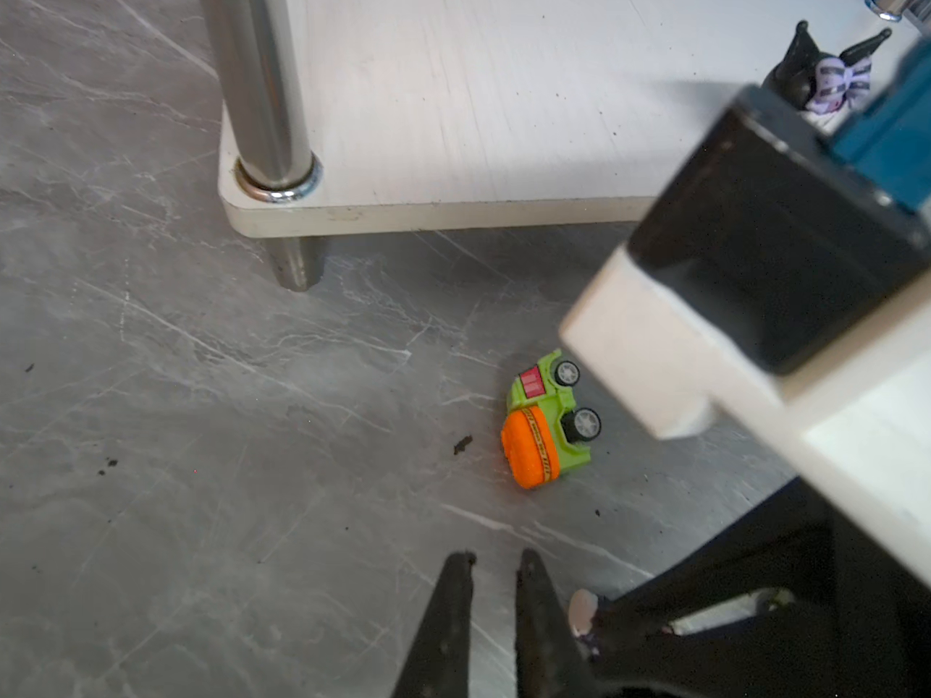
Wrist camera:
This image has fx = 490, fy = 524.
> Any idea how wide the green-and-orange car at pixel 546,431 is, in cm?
About 3.5cm
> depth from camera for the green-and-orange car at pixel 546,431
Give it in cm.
About 20.2cm
